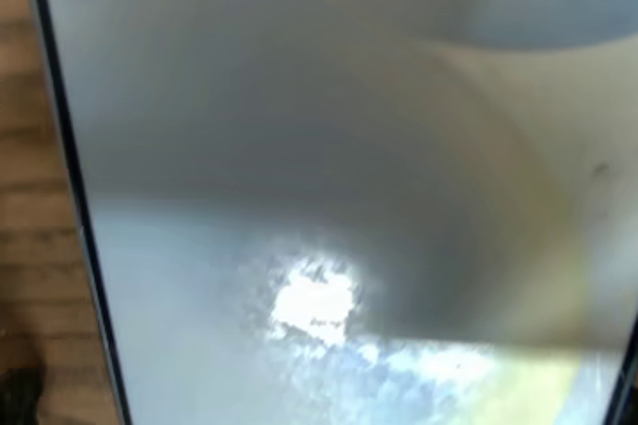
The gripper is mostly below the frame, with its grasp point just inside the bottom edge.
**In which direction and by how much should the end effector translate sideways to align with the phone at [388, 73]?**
Right: 9 mm.

